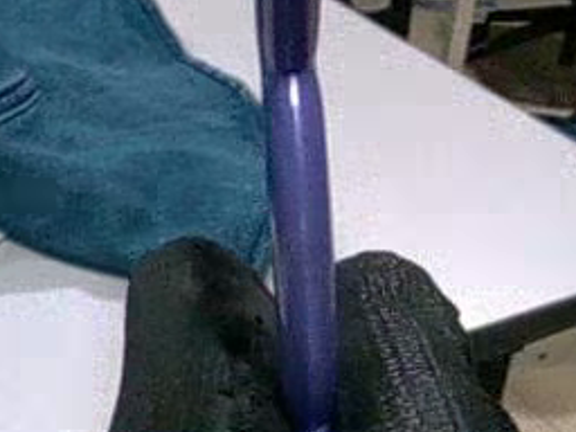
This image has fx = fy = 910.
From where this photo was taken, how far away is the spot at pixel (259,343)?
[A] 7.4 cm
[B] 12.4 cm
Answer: [A] 7.4 cm
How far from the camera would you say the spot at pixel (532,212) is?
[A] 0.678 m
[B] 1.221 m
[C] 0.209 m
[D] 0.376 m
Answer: [D] 0.376 m
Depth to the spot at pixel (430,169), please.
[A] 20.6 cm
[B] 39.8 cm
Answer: [B] 39.8 cm
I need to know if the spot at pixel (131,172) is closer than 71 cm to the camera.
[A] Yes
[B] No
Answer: [A] Yes
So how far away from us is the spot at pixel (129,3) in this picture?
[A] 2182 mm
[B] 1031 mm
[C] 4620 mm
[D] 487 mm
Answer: [D] 487 mm
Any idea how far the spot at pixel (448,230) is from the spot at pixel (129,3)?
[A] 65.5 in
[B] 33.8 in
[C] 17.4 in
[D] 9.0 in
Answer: [D] 9.0 in
